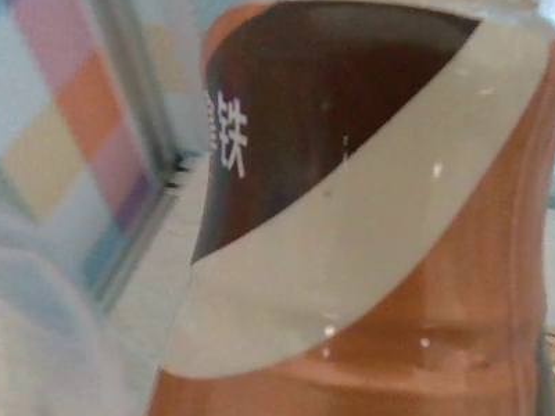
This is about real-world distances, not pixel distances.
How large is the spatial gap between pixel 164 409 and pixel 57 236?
548 mm

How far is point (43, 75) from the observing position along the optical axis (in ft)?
1.702

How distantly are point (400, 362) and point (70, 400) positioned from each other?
0.645 feet

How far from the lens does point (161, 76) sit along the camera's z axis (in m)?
0.645

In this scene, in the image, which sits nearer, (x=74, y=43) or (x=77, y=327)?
(x=77, y=327)

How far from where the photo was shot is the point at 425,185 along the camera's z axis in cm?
5.6

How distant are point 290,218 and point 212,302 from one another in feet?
0.045

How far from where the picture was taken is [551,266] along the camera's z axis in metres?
0.535

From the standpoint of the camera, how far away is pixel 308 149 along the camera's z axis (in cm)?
5.7

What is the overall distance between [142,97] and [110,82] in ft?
0.150

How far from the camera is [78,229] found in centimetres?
60.0

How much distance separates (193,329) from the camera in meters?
0.063

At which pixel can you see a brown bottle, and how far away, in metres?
(361, 294), 0.055 metres

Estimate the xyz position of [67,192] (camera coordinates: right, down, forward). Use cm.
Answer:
(-21.5, -1.6, 57.4)

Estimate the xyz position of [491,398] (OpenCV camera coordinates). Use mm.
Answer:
(22, 19, 53)

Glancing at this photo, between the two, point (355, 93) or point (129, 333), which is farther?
point (129, 333)

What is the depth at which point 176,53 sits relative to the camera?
0.613m

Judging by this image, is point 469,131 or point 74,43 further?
point 74,43
